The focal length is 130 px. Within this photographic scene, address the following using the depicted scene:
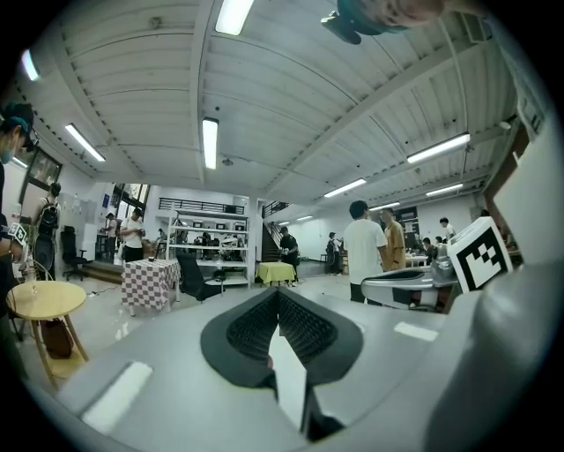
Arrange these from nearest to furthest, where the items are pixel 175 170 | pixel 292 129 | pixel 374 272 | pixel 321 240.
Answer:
1. pixel 374 272
2. pixel 292 129
3. pixel 175 170
4. pixel 321 240

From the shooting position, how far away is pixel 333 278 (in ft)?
13.575

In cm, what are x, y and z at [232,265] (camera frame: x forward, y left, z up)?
(315.9, 117.1, -102.6)

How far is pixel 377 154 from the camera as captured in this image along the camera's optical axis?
2.185 metres

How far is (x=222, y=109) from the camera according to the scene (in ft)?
4.644

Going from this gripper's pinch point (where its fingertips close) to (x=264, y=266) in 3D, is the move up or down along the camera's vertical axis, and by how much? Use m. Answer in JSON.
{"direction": "down", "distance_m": 0.902}

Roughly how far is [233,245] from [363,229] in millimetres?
2800

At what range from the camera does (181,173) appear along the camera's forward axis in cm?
298.7

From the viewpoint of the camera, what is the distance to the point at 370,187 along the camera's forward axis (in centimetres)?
372.4

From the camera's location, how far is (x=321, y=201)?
16.058 ft

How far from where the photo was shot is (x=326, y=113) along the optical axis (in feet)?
4.919

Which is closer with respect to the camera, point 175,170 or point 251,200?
point 175,170

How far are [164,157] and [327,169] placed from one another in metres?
3.781

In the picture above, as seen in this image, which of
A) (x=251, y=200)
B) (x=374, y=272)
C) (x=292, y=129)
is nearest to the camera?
(x=374, y=272)

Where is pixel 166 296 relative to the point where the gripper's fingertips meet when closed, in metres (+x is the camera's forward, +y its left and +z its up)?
(1.165, 1.432, -0.862)

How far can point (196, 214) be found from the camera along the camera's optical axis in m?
3.065

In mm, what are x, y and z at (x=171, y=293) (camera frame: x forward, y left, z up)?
(2096, 2191, -1412)

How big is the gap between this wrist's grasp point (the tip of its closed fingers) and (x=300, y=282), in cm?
416.3

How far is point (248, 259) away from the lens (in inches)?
138.80

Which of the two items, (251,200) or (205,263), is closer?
(205,263)

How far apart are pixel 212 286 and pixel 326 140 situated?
2.828 m

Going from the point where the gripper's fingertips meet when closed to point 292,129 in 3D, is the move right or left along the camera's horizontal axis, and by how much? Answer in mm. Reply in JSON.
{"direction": "right", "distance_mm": 202}

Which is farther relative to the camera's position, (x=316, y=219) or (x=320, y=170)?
(x=316, y=219)

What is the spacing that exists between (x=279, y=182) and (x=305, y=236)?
3905mm

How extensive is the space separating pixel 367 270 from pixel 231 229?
320.0cm

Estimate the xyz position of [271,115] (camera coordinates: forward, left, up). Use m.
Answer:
(1.589, 0.101, 1.559)

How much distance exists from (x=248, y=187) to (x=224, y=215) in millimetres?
1332
